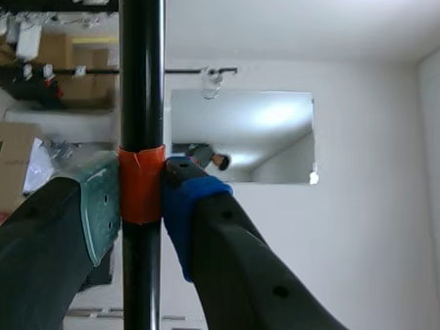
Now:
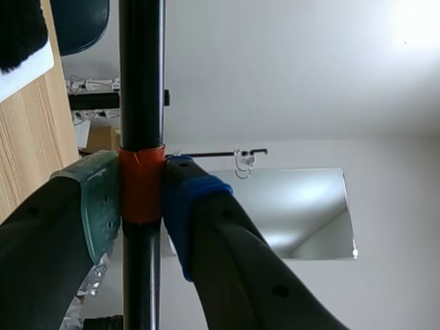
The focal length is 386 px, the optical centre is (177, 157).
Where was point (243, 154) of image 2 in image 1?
[211, 72]
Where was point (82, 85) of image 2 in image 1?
out of view
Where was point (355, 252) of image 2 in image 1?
[314, 176]
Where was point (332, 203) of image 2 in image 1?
[297, 126]
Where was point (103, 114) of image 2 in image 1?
[56, 18]
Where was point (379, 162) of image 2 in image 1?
[349, 87]
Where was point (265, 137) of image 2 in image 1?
[234, 55]
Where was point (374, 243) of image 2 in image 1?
[334, 169]
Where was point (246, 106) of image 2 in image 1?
[217, 18]
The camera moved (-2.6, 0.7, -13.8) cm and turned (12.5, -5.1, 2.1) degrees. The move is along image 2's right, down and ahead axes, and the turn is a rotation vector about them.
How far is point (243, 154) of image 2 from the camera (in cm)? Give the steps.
Match in image 1: (211, 72)
Lens distortion: small
Without the rotation = (211, 72) rotated by (-12.5, 5.1, -2.1) degrees = (243, 155)
Parallax in y = 155 - 154 = 1 px, too small to triangulate
Depth ≈ 179.9 cm
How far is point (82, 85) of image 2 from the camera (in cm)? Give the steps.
Match in image 1: out of view, so can't triangulate
Depth ≈ 189.0 cm
